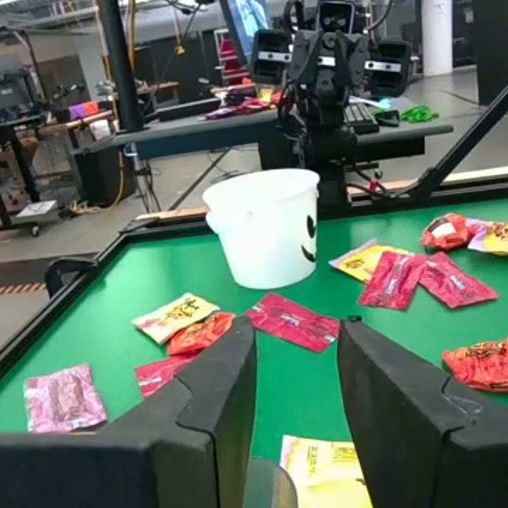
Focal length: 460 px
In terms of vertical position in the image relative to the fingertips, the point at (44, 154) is further up.
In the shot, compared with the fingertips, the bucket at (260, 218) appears higher.
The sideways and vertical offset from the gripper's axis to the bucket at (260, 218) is 0.8cm left and 7.6cm down.
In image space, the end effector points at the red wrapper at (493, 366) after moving down.
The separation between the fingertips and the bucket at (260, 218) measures 40.3cm.
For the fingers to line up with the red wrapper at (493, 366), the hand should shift 16.9cm right.
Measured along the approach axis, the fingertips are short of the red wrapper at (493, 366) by 20.2cm.
